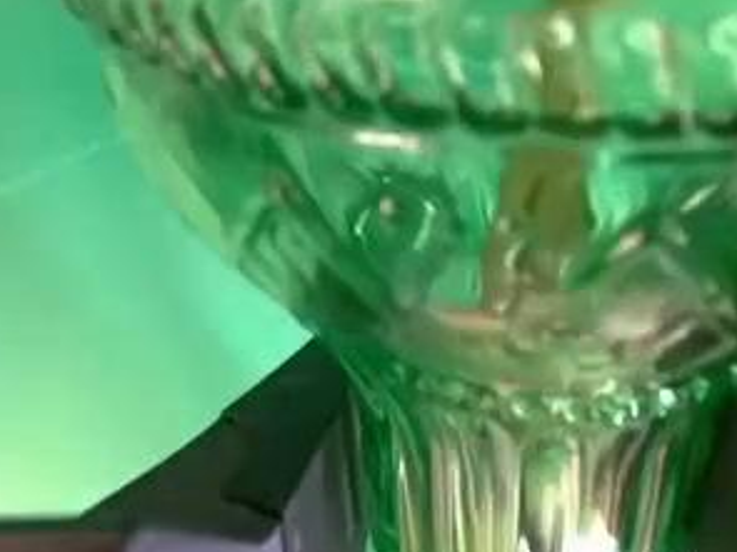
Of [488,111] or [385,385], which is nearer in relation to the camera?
[488,111]

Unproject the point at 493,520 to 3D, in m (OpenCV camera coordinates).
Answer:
(0.011, 0.022, 0.075)

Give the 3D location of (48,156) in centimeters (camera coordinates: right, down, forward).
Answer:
(-4.5, -1.7, 11.6)

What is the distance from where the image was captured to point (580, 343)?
0.063 m

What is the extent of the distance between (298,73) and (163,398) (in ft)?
0.328

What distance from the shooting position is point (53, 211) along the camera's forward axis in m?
0.121

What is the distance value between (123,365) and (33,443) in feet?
0.069

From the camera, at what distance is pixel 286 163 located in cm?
6.0

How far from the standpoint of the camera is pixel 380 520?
85 millimetres

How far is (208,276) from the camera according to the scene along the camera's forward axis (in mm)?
132

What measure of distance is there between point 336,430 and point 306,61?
0.039 metres

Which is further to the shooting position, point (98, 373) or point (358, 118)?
point (98, 373)

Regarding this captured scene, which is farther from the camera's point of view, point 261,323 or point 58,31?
point 261,323

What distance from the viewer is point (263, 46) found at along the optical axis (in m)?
0.054

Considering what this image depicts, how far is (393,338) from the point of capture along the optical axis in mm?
68

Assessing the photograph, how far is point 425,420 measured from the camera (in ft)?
0.238

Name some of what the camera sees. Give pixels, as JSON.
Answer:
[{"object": "clear cut-glass vase", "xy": [523, 146]}]
